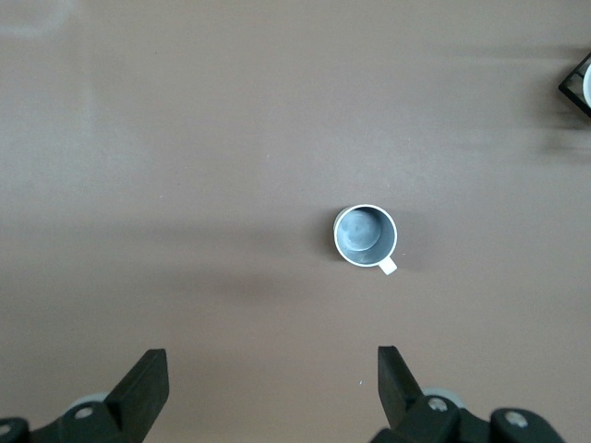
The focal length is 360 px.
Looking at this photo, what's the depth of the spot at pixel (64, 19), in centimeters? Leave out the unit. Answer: 57.4
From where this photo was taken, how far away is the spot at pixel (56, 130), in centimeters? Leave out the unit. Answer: 58.9
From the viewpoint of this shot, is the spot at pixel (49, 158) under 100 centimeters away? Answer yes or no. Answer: Yes
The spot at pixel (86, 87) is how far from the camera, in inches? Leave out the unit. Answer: 22.9
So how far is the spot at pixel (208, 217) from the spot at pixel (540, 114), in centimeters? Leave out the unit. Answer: 54.2
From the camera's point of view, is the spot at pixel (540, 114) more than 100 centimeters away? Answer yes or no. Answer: No
